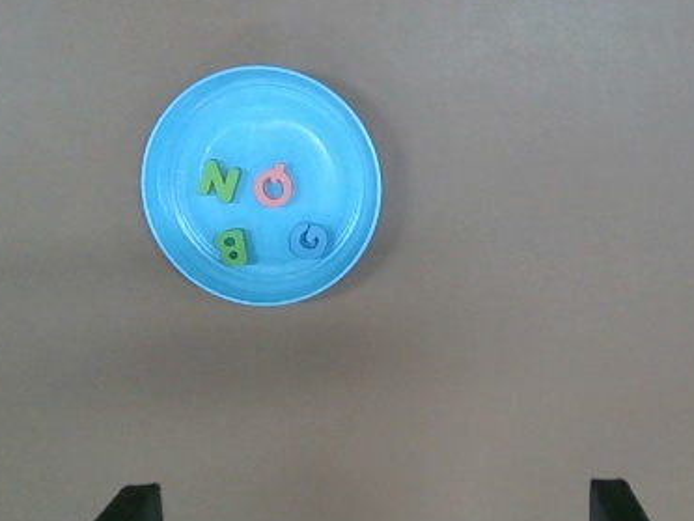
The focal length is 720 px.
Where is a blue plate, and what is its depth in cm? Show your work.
Location: (260, 167)
Endpoints: (176, 99), (347, 271)
Apparent size = sqrt((347 - 176)**2 + (271 - 99)**2) = 243 px
Actual size ~ 19.8 cm
Depth = focal length * actual size / apparent size = 720 * 19.8 / 243 = 58.7 cm
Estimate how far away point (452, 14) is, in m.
0.596
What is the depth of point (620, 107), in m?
0.606
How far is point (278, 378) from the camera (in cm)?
64.4
